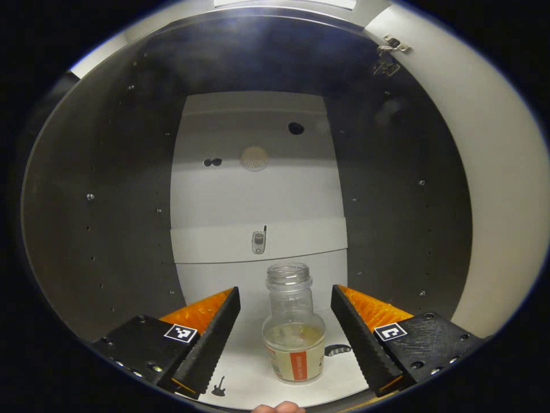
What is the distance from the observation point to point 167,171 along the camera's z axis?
0.296 m

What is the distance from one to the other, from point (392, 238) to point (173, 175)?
39.5 centimetres

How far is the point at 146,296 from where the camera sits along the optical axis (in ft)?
0.568

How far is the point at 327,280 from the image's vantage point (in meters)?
0.340

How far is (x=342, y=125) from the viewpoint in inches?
12.55

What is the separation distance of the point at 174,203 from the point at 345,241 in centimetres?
34.7

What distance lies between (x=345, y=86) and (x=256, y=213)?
13.18 inches

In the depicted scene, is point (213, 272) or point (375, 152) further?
point (213, 272)

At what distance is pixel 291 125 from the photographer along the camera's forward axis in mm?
364

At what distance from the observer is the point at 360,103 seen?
240 mm

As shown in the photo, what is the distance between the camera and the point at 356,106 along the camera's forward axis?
0.255 meters

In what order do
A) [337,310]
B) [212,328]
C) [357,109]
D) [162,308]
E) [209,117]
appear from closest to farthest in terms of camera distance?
[212,328]
[337,310]
[162,308]
[357,109]
[209,117]

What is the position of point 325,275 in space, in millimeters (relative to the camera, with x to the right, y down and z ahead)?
(102, 160, 341)

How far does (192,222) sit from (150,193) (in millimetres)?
105

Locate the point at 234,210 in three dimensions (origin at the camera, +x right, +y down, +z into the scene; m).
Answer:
(-0.075, 0.008, 0.328)

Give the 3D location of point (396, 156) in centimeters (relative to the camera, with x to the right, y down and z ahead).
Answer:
(15.6, -7.5, 19.3)

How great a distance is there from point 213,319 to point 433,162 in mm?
247

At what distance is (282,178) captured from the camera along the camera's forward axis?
347mm

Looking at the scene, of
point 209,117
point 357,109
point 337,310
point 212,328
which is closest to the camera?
point 212,328

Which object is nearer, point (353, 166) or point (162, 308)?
point (162, 308)

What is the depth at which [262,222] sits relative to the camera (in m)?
0.333

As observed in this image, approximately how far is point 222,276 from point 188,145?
296 millimetres

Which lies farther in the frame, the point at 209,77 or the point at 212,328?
the point at 209,77
